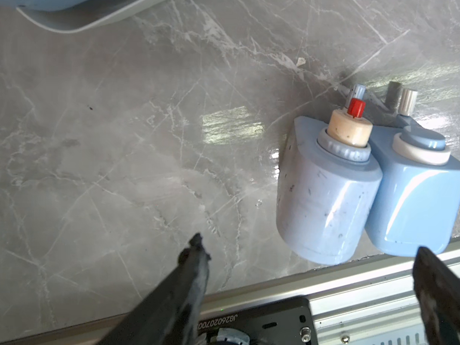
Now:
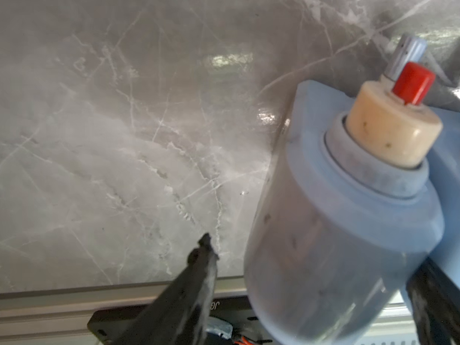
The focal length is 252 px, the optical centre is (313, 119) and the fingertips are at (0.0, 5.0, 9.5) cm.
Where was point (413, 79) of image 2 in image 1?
[355, 104]
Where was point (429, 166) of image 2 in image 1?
[371, 148]
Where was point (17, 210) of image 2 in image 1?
[79, 240]
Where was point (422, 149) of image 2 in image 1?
[365, 137]
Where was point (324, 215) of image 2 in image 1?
[323, 171]
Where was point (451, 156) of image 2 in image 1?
[386, 147]
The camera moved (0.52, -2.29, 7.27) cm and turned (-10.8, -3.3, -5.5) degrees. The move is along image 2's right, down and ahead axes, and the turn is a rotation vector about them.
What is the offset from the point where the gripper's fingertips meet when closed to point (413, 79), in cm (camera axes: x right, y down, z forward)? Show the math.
Match in image 1: (355, 104)
Lens distortion: small
With the camera's turn undone = (355, 104) rotated by (10.8, 3.3, 5.5) degrees = (375, 60)
Shift in x = 375 − 413 = -38 px
Pixels from centre = 375 − 313 = 62 px
Depth = (focal length × move right − pixels from centre × move ahead) ÷ shift = (252 × 0.52 − 62 × 7.27) ÷ (-38) = (131.04 − 450.74) ÷ (-38) = -319.7 ÷ (-38) = 8.4 cm
Right of the camera = (x − centre x) × depth ÷ focal length = (413 − 313) × 8.4 ÷ 252 = 3.3 cm
Down from the camera = (y − centre y) × depth ÷ focal length = (79 − 119) × 8.4 ÷ 252 = -1.3 cm
Offset = (right, down, depth) − fingertips = (3.3, -1.3, 8.4) − (0.0, 5.0, 9.5) = (3.3, -6.3, -1.1) cm
Between the fingers? no
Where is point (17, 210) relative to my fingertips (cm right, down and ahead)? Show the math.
Match in image 1: (79, 240)
Lens distortion: small
With the camera's turn undone = (79, 240) rotated by (10.8, 3.3, 5.5) degrees = (110, 162)
Shift in x = 110 − 17 = 93 px
Pixels from centre = 110 − 313 = -203 px
Depth = (focal length × move right − pixels from centre × move ahead) ÷ shift = (252 × 0.52 − (-203) × 7.27) ÷ 93 = (131.04 − (-1475.81)) ÷ 93 = 1606.85 ÷ 93 = 17.3 cm
Right of the camera ≈ -20.4 cm
Down from the camera ≈ 5.9 cm
Offset = (right, down, depth) − fingertips = (-20.4, 5.9, 17.3) − (0.0, 5.0, 9.5) = (-20.4, 0.9, 7.8) cm
Between the fingers? no
